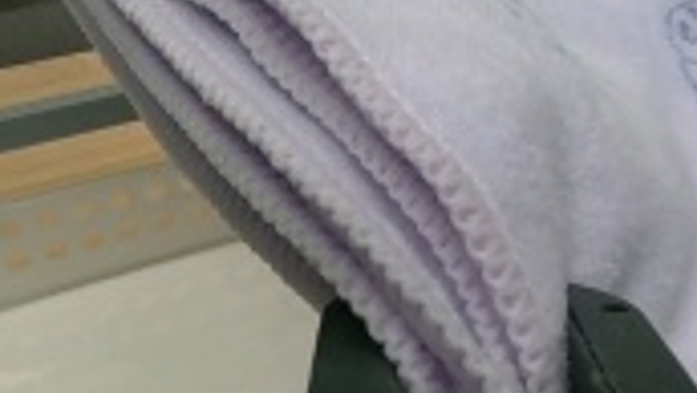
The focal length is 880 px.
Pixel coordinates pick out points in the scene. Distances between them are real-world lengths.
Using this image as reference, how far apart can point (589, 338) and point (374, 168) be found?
0.094ft

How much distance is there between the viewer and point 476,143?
96 mm

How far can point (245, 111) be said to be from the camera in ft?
0.324

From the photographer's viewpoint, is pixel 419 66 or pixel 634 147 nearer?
pixel 419 66

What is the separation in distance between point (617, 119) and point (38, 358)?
0.280 meters

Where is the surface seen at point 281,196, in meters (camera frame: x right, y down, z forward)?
(-0.007, 0.000, 0.099)

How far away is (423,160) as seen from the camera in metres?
0.093

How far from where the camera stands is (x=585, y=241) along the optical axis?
10.8 centimetres

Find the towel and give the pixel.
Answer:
(658,168)

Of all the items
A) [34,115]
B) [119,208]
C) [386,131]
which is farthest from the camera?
[119,208]

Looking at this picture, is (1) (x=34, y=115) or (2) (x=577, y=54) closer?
(2) (x=577, y=54)

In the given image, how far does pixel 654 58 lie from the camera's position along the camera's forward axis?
164mm

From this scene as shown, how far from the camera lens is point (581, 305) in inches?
3.73

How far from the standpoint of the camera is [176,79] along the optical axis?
0.111 meters

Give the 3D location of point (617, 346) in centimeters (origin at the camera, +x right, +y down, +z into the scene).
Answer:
(2.7, 1.5, 8.6)

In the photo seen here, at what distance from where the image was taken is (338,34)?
0.327 feet
